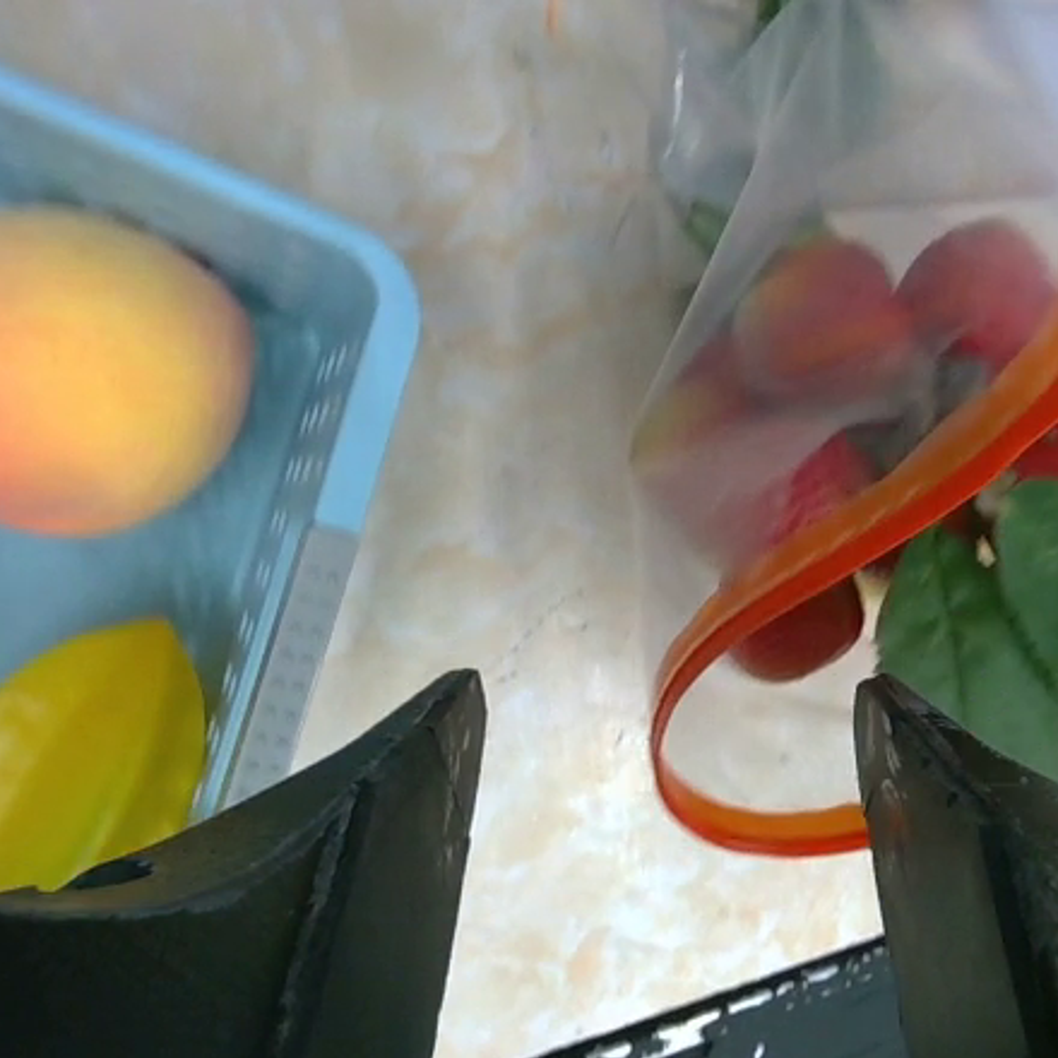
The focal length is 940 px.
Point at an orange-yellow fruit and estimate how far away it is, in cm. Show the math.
Position in the image: (54, 359)
Edges: (69, 210), (69, 535)
Apparent size = 535 - 210 = 325 px
Real size ≈ 7.2 cm
Distance from the camera = focal length · real size / apparent size = 940 · 7.2 / 325 = 20.8 cm
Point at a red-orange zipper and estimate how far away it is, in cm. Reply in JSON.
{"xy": [919, 482], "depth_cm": 12.6}
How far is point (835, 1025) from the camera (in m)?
0.380
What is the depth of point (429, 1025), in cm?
11.8
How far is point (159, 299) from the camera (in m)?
0.208
